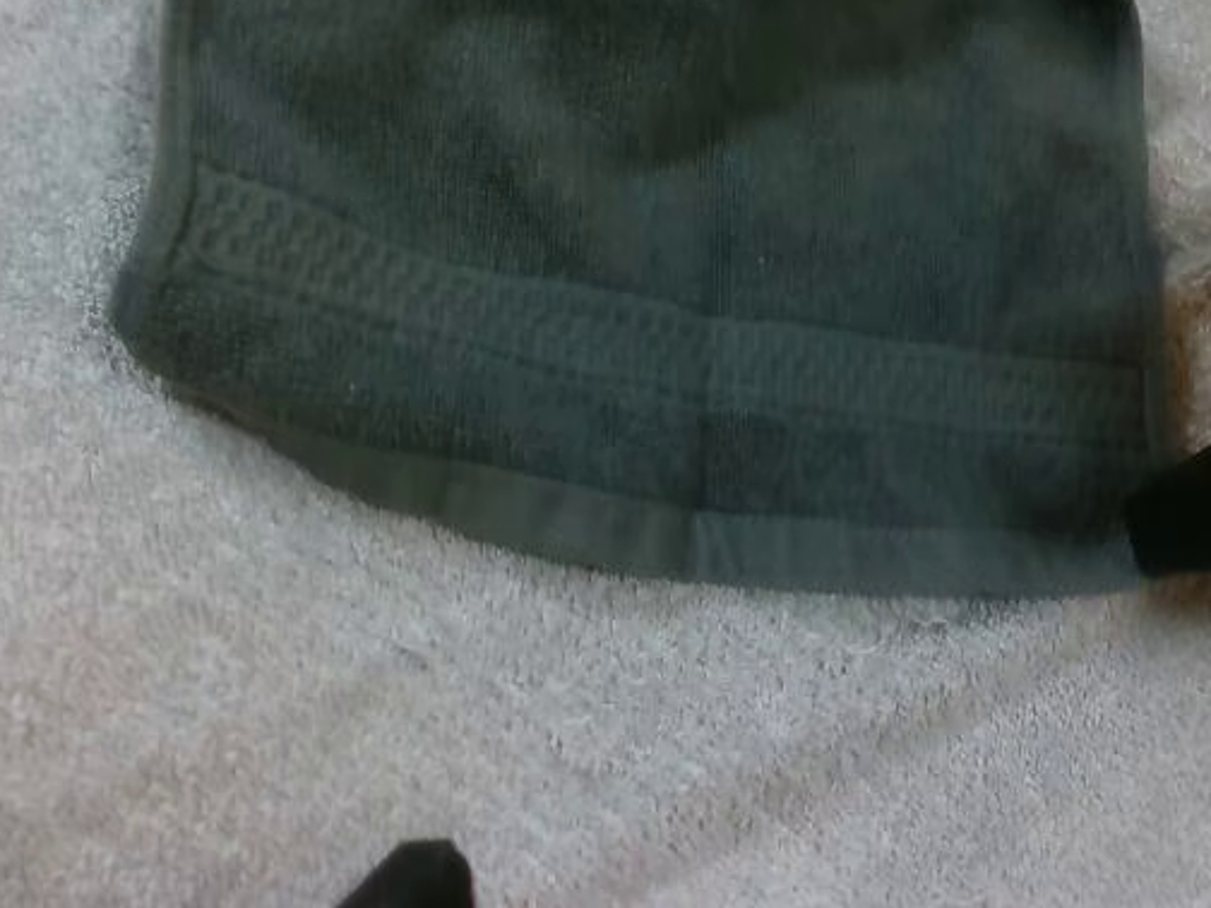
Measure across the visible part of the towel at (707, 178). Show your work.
Actual size ≈ 26.4 cm
Edge pixels: (152, 178), (1147, 178)
Apparent size = 1147 − 152 = 995 px
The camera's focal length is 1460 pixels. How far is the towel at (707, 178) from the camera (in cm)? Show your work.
Distance from the camera = focal length × actual size ÷ apparent size = 1460 × 26.4 ÷ 995 = 38.7 cm
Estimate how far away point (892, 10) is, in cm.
40.8
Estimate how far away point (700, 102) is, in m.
0.381
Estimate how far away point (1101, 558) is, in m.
0.379
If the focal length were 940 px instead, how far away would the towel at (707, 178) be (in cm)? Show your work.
Distance from the camera = focal length × actual size ÷ apparent size = 940 × 26.4 ÷ 995 = 24.9 cm
